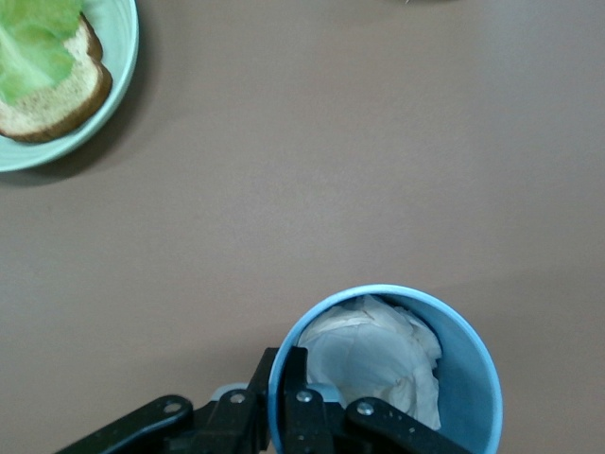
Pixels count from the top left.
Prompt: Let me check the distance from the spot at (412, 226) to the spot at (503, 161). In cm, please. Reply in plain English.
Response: About 7.8 centimeters, straight-line.

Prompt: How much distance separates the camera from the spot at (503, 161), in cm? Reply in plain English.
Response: Estimated at 25.4 centimeters.

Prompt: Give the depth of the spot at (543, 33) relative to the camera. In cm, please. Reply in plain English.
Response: It's roughly 26.1 centimeters from the lens.

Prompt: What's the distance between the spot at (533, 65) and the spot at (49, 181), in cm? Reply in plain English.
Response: I'd say 36.7 centimeters.

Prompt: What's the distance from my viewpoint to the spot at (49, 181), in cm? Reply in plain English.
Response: Close to 27.7 centimeters.

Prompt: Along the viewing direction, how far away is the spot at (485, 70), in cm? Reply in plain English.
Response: The spot at (485, 70) sits about 26.1 centimeters away.

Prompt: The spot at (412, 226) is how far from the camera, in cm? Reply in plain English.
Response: It's roughly 25.4 centimeters from the lens.

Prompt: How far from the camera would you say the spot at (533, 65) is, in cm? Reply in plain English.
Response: Its depth is about 25.9 centimeters.

